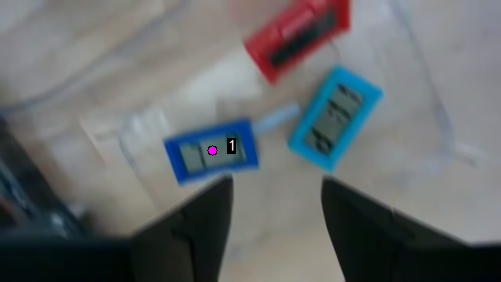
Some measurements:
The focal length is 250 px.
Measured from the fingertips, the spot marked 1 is 83 millimetres away.
